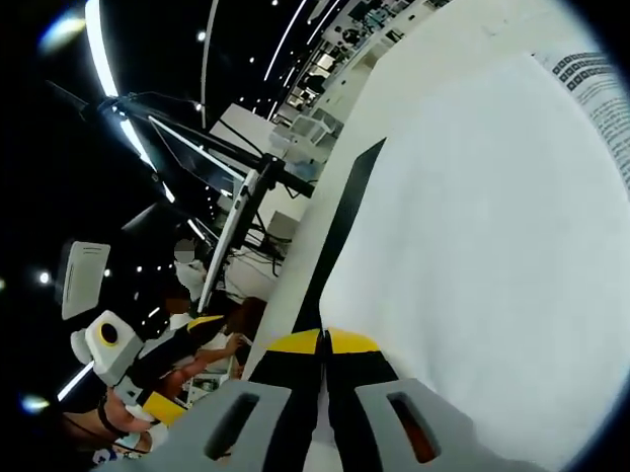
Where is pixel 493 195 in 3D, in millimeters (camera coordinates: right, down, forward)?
(98, -23, 86)

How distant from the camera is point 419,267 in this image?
12.1 cm

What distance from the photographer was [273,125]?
4.041 meters

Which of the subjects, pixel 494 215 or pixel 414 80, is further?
pixel 414 80

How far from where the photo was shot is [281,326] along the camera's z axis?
0.282m

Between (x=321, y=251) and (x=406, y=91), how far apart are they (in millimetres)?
286

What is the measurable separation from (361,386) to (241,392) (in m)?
0.041

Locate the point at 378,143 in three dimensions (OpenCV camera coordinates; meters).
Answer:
(0.088, -0.130, 0.270)

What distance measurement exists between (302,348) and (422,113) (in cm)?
24.8

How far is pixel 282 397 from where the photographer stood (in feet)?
0.177

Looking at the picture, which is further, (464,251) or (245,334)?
(245,334)

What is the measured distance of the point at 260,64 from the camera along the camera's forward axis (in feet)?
11.883

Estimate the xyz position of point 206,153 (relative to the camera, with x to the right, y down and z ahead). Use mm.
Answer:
(-181, -137, 304)

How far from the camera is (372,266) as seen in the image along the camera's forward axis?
0.164m

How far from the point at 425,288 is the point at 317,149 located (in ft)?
11.222

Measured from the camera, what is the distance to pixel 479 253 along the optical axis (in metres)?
0.086

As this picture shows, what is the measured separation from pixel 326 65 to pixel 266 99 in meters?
1.703

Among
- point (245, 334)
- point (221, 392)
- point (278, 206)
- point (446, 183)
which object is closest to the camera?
point (221, 392)

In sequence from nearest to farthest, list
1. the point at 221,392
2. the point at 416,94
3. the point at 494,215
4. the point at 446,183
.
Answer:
the point at 221,392 → the point at 494,215 → the point at 446,183 → the point at 416,94

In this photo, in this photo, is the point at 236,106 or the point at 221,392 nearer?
the point at 221,392

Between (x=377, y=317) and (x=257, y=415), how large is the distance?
0.106 m

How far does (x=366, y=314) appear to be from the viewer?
5.63 inches

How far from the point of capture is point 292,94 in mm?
4409
